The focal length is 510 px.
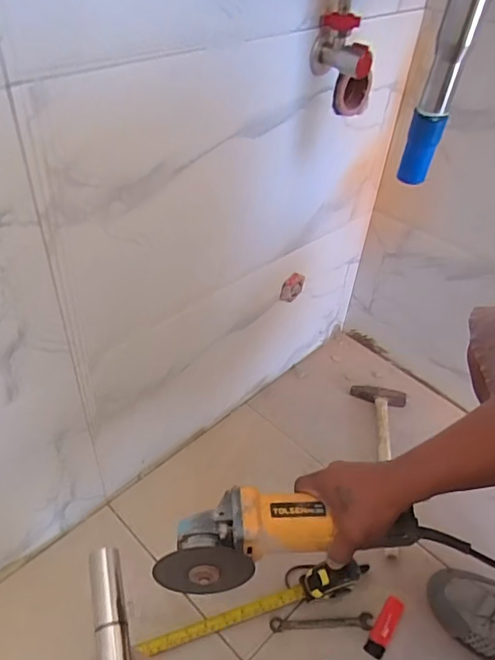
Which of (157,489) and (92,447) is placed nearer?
(92,447)

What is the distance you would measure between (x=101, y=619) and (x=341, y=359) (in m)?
0.691

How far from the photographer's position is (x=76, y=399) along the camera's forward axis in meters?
0.609

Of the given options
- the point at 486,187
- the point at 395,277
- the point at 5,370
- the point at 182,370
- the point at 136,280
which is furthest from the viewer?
the point at 395,277

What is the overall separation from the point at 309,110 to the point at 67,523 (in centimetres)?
65.3

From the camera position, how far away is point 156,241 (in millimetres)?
585

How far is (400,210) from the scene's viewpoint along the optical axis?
889 mm

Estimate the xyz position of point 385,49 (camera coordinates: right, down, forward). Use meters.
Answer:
(0.205, -0.417, 0.775)

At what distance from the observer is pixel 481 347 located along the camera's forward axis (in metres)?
0.581

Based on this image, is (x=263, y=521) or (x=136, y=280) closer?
(x=263, y=521)

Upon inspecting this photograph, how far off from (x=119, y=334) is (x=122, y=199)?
0.169m

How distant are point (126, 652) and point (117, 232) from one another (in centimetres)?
41.4

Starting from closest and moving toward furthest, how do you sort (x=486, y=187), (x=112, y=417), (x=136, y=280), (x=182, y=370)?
1. (x=136, y=280)
2. (x=112, y=417)
3. (x=182, y=370)
4. (x=486, y=187)

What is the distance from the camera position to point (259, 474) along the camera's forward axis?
88.0 cm

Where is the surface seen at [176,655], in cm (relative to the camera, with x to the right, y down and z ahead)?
(-8.8, 40.7, 62.6)

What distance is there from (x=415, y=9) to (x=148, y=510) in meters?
0.844

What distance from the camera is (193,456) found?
2.824ft

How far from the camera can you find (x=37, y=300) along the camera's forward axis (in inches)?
19.75

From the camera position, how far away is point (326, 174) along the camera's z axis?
770 mm

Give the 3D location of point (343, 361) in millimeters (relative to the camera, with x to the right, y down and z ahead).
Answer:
(195, 64, 1044)

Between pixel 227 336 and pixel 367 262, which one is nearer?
pixel 227 336

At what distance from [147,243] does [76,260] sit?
92 millimetres

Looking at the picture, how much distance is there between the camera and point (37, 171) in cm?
43.4
